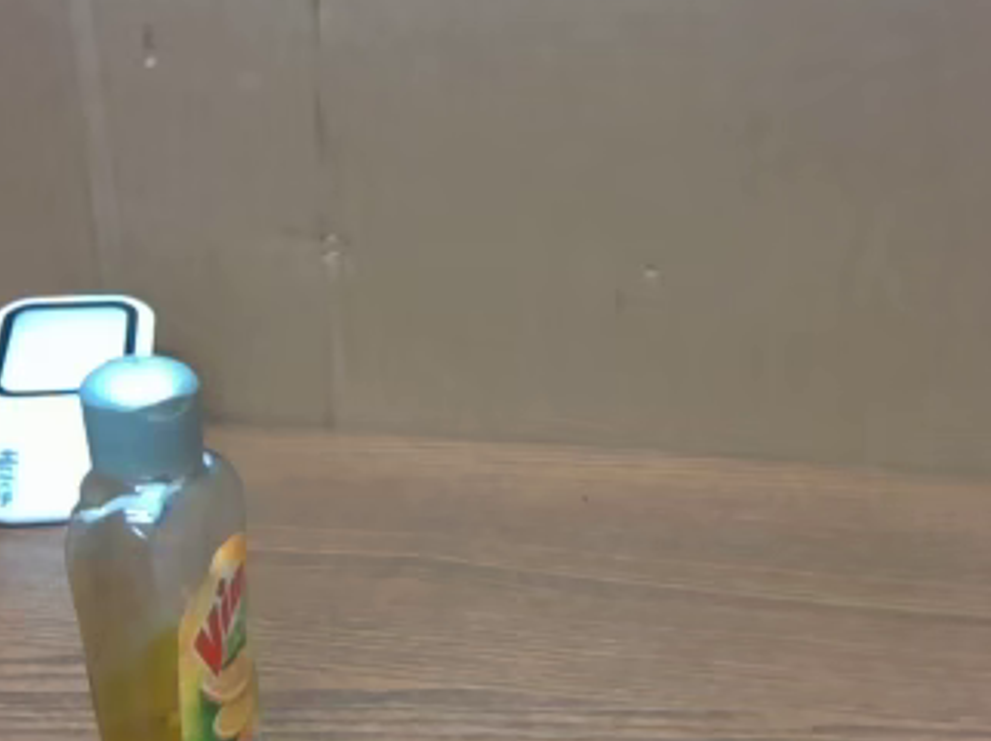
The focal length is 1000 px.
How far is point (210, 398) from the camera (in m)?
0.654
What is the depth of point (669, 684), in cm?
41.8
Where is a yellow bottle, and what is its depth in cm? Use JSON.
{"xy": [158, 518], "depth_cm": 27.1}
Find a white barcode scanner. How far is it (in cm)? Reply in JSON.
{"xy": [56, 336], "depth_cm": 54.7}
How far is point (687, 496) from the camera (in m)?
0.580
